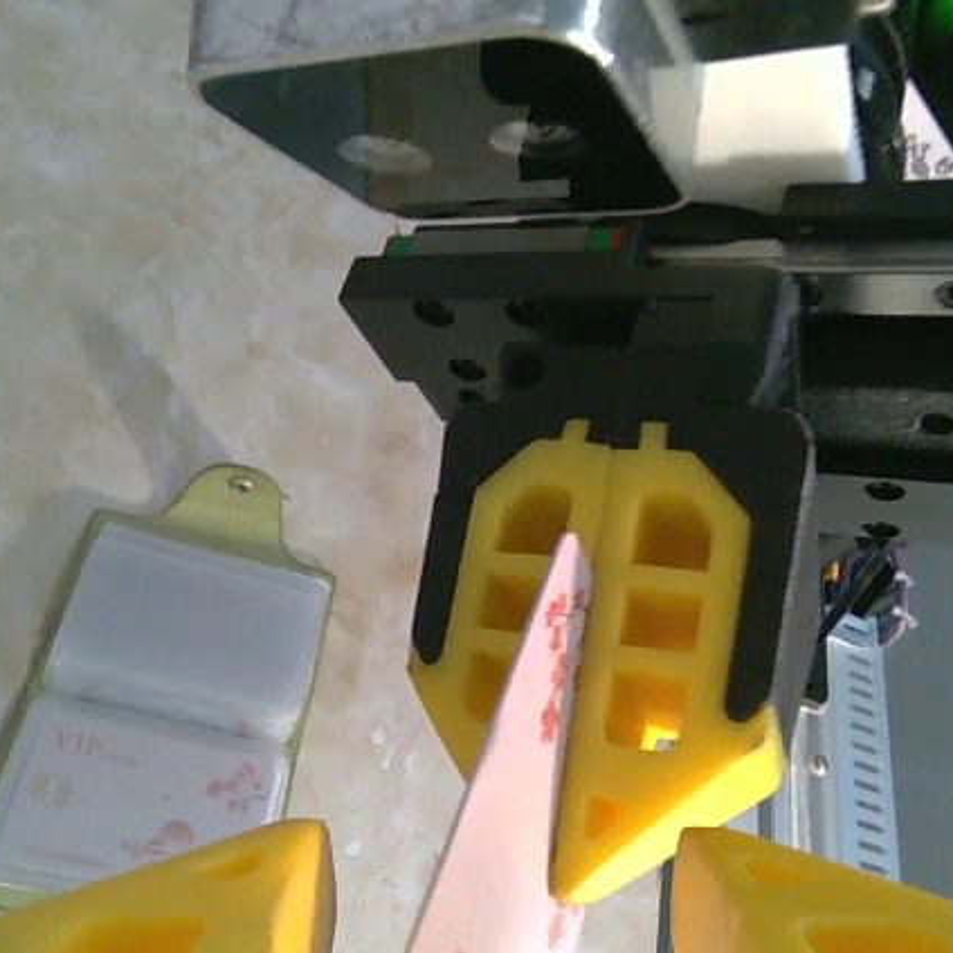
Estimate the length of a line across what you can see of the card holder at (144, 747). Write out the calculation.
Real size ≈ 10.4 cm
Edges: (34, 660), (295, 751)
Size in the image = √((295 − 34)² + (751 − 660)²) = 276 px
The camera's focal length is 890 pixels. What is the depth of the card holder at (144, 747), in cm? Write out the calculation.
Depth = focal length × real size ÷ size in the image = 890 × 10.4 ÷ 276 = 33.5 cm
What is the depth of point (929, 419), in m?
0.138
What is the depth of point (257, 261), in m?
0.472
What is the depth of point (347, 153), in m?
0.106
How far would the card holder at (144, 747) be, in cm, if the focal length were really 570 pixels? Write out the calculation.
Depth = focal length × real size ÷ size in the image = 570 × 10.4 ÷ 276 = 21.5 cm
